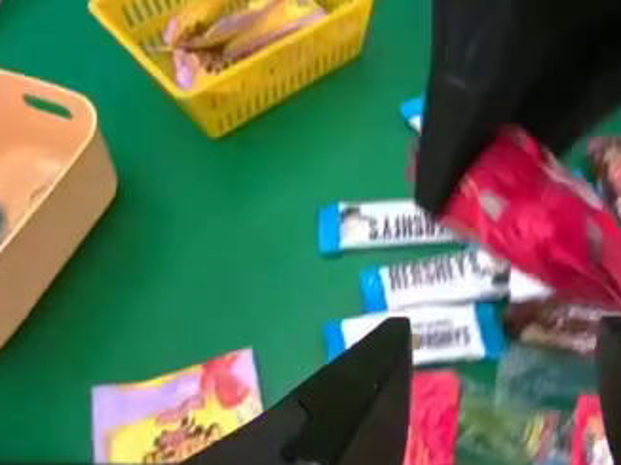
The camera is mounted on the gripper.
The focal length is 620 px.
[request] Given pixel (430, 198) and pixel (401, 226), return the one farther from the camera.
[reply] Pixel (401, 226)
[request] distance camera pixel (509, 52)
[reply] Around 14.2 centimetres
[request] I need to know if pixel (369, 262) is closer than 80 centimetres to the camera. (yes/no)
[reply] Yes
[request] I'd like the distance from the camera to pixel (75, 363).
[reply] Around 34.9 centimetres
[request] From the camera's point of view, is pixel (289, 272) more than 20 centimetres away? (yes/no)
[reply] Yes
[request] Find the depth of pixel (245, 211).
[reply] Around 38.8 centimetres
